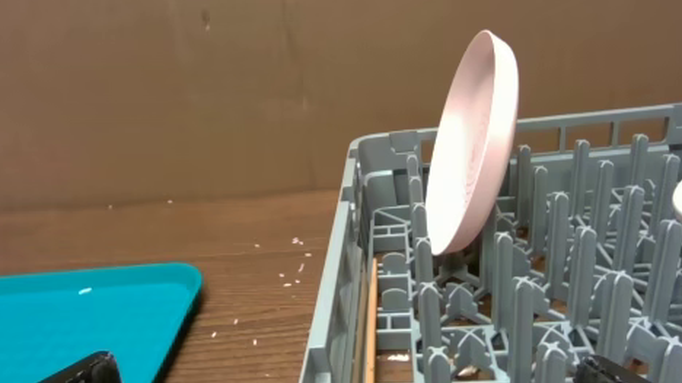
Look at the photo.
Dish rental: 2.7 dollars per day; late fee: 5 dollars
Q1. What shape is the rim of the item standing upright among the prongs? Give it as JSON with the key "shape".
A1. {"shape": "round"}

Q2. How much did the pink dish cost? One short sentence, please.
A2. The photo doesn't show what the pink dish cost.

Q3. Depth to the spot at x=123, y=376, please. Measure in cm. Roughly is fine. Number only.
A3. 36

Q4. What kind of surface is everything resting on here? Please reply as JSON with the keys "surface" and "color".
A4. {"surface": "wood-look tabletop", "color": "brown"}

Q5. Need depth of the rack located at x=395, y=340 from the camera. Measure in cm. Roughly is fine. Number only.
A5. 35

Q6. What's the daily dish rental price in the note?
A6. 2.7 dollars per day

